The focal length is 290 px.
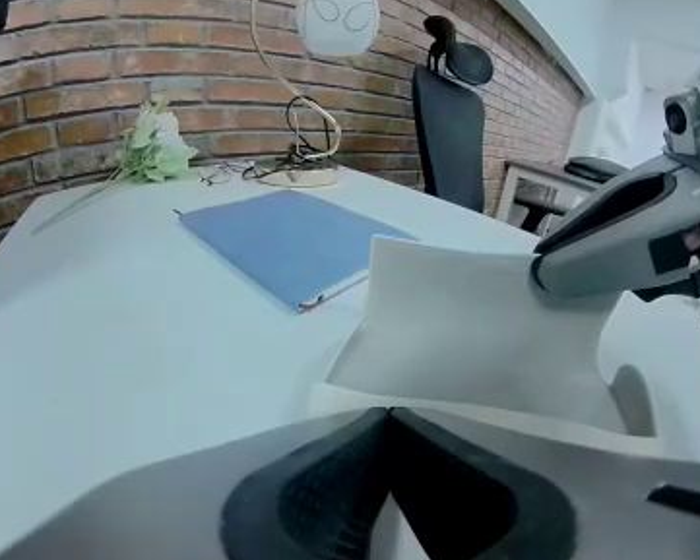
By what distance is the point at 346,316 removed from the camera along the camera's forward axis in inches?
7.30

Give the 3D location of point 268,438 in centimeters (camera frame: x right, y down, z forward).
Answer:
(-3.9, 7.3, 12.6)

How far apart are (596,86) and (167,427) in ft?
10.299

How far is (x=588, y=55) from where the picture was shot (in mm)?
1319

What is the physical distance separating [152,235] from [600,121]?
3.206m

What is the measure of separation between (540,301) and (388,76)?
0.904 meters

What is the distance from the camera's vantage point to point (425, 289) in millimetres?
144

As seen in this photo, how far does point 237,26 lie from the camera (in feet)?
1.616

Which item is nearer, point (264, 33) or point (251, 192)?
point (251, 192)

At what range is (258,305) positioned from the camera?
18.9cm

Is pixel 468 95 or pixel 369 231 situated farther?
pixel 468 95

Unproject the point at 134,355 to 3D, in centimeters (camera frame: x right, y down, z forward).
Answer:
(-11.9, 4.2, 14.4)

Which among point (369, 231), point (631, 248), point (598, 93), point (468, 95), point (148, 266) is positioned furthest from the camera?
point (598, 93)

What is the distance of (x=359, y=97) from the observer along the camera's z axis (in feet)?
2.474

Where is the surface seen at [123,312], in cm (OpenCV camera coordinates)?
(-15.0, 2.2, 17.2)

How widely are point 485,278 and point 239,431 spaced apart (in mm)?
133

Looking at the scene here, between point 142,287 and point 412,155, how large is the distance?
0.992m

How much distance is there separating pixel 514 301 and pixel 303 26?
0.478m

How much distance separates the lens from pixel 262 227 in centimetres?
28.1

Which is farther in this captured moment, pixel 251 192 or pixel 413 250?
pixel 251 192

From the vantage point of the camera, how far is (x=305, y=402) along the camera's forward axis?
0.428 feet

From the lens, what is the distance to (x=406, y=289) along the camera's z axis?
0.484 ft

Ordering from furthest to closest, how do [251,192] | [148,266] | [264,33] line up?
[264,33]
[251,192]
[148,266]
